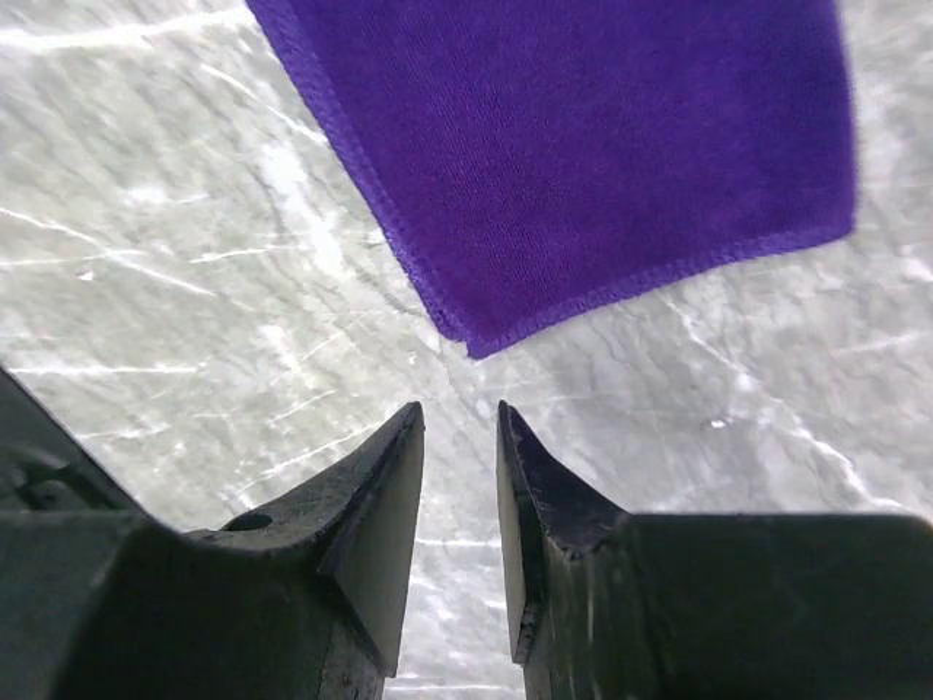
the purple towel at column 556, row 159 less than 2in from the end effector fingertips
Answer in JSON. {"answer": false}
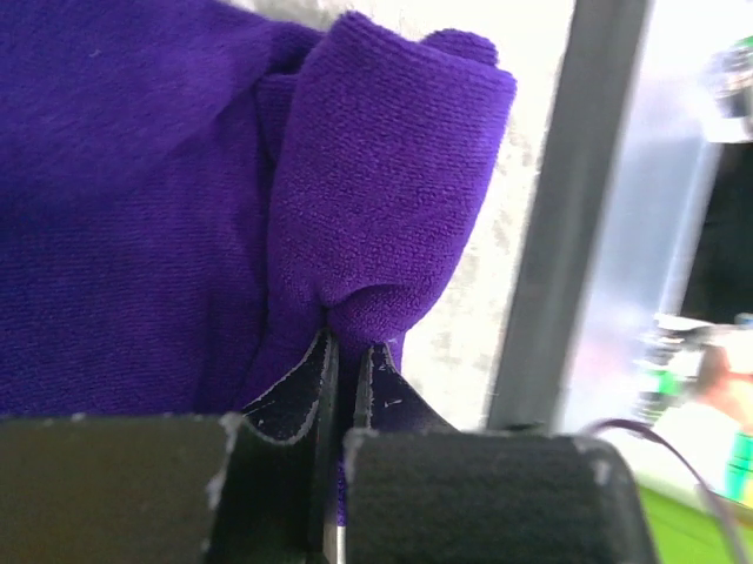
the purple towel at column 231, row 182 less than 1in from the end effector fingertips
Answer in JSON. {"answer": false}
